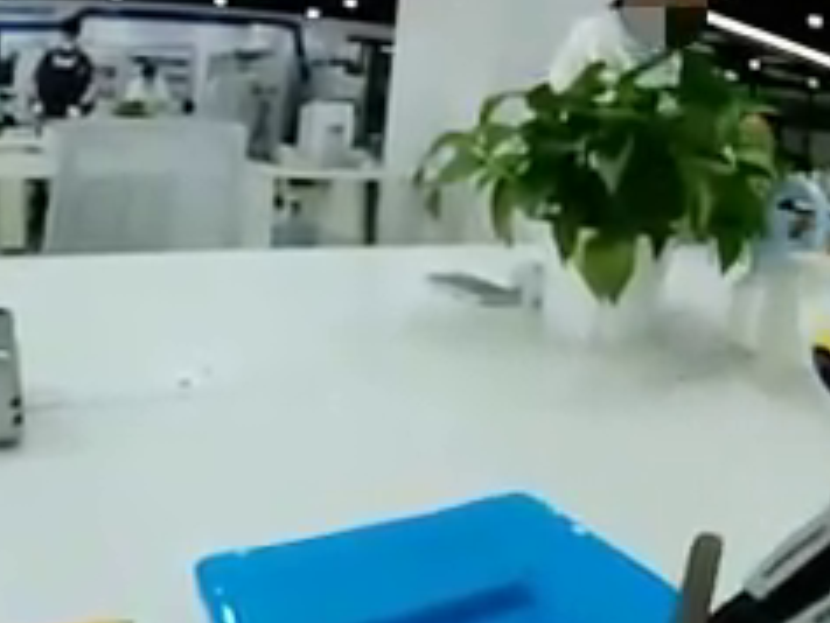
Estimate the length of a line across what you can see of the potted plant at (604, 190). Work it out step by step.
Real size ≈ 26.2 cm
Endpoints: (572, 82), (640, 311)
Size in the image = sqrt((640 - 572)^2 + (311 - 82)^2) = 239 px
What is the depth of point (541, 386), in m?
0.668
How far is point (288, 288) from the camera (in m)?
0.934
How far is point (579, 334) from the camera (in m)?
0.840
